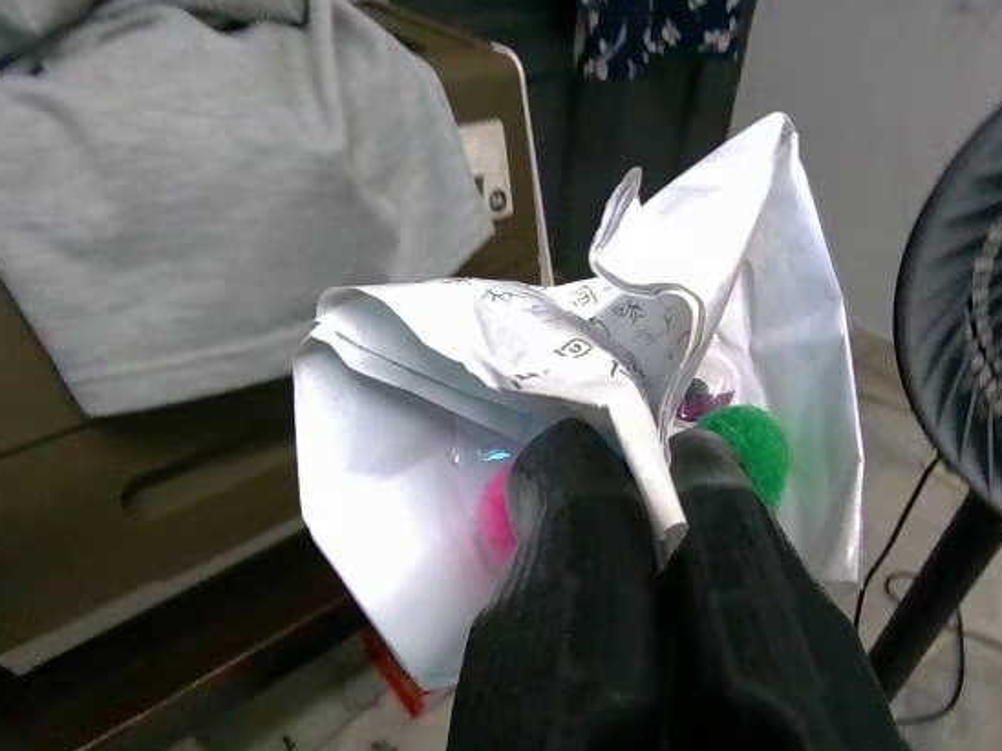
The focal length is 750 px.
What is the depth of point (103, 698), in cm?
40.6
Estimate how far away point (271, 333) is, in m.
0.298
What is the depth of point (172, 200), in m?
0.271
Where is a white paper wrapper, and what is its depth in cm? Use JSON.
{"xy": [426, 377], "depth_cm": 11.1}
